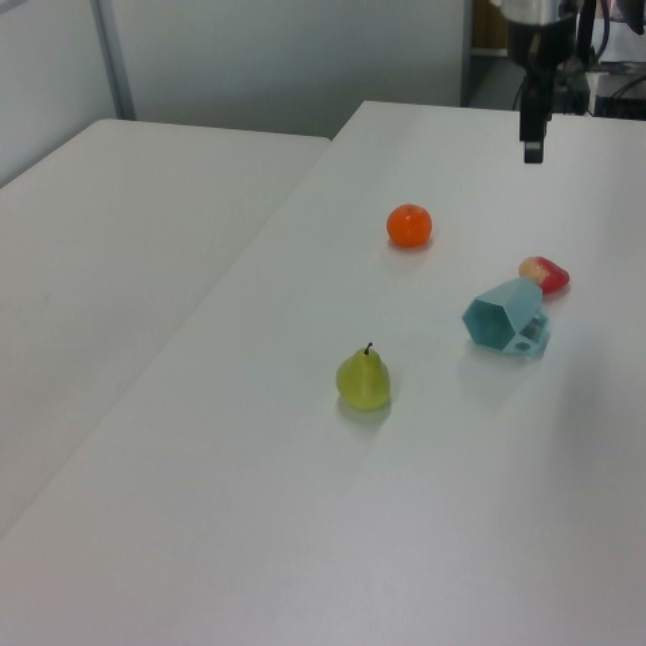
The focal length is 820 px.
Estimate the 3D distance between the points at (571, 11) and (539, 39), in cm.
4.6
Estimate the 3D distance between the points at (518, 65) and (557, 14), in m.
0.07
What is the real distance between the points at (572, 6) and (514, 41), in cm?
7.5
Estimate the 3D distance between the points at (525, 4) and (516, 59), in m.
0.07
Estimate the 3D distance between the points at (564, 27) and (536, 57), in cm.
4.1
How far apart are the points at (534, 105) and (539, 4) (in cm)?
10.6
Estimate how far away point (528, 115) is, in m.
0.92
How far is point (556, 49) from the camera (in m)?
0.89
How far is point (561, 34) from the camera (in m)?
0.88
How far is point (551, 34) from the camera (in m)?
0.88
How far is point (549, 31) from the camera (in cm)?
87.7
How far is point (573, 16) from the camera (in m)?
0.89
